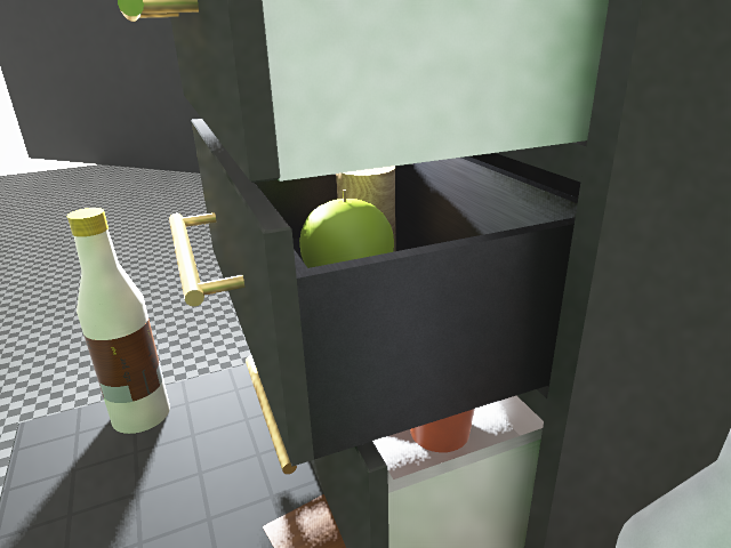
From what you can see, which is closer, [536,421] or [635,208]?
[635,208]

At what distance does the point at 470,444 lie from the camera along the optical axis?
1.593 feet

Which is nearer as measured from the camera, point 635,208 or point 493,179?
point 635,208

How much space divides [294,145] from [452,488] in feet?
0.79

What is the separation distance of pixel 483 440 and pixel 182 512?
27.8 centimetres

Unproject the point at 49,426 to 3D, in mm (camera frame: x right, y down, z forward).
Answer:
(-337, 163, 556)

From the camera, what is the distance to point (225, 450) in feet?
1.70

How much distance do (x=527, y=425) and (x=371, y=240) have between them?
231 millimetres

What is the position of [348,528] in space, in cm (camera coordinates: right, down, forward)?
(-1.2, 18.1, 37.2)

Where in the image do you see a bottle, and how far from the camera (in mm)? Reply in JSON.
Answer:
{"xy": [117, 330], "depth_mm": 492}

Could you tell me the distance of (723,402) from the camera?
362 millimetres

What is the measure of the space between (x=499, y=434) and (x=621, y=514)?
138mm

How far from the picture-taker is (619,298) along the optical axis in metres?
0.28

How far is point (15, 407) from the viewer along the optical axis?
4.983 feet

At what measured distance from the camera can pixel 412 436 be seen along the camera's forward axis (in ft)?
1.62

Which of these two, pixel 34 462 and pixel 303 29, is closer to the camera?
pixel 303 29

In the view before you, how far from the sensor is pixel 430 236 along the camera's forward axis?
0.50 metres

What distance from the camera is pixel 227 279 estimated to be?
0.32 m
